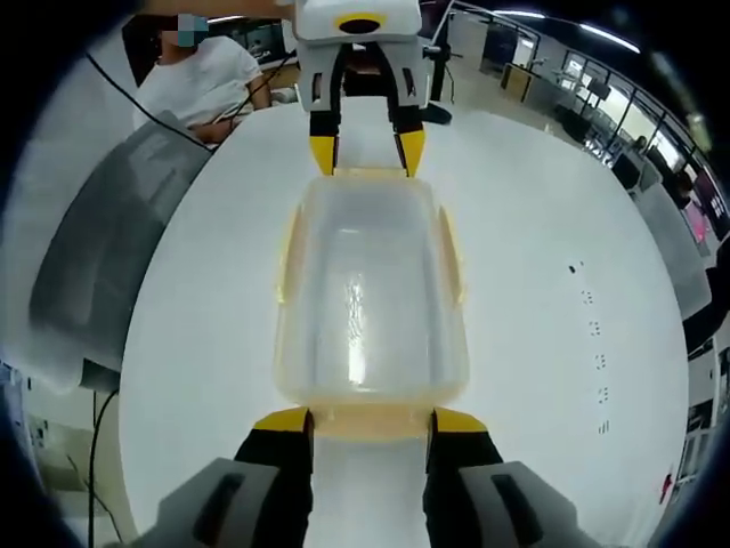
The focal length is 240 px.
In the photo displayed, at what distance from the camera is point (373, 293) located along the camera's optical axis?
0.21m

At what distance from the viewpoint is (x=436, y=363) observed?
188 millimetres

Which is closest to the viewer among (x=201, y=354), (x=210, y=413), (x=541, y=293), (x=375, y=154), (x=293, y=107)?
(x=210, y=413)

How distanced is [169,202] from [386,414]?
452mm

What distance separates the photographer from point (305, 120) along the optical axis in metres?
0.39

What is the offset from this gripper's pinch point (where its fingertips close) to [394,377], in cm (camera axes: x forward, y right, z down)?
(5.7, 1.0, 1.4)

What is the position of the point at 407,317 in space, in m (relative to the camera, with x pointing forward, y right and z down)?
(0.206, 0.035, 0.023)

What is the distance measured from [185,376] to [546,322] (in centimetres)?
37.8

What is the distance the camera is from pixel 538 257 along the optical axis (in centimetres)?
23.6

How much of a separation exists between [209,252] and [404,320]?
0.24 metres

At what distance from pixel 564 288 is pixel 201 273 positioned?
1.416 feet

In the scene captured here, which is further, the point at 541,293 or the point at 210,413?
the point at 541,293

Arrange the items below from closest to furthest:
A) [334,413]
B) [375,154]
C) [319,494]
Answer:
[334,413], [319,494], [375,154]

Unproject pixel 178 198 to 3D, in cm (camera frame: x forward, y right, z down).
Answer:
(30.1, -33.3, -16.5)

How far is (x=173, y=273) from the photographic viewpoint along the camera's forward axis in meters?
0.23

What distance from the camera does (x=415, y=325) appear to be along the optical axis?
20.3cm

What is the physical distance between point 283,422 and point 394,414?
0.179 ft

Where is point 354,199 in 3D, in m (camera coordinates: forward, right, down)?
(0.207, -0.012, -0.084)

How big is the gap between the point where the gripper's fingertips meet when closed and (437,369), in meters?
0.08

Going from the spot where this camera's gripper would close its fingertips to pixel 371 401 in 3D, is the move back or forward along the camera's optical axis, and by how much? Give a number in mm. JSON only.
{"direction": "forward", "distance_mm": 47}

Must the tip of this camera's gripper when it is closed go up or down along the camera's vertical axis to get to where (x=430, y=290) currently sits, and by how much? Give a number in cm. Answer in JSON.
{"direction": "up", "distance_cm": 5.6}

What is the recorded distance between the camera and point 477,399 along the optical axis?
0.569ft

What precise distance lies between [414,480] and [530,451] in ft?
0.37

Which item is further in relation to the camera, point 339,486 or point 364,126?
point 364,126

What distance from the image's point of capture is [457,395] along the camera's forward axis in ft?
0.58

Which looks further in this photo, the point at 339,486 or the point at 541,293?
the point at 541,293

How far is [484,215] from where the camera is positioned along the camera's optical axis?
263 mm
